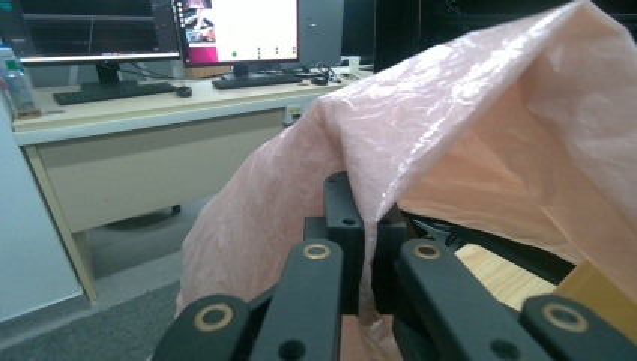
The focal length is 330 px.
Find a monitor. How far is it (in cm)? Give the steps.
Position in the image: (238, 33)
Opposite edges: (179, 37), (298, 37)
Apparent size = 298 - 179 = 119 px
Physical size ≈ 59.7 cm
Depth = focal length × physical size / apparent size = 330 × 59.7 / 119 = 165.6 cm
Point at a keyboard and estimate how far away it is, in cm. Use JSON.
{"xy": [98, 94], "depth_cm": 126.0}
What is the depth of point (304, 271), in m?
0.067
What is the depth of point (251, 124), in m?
1.404
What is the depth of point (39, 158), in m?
1.024
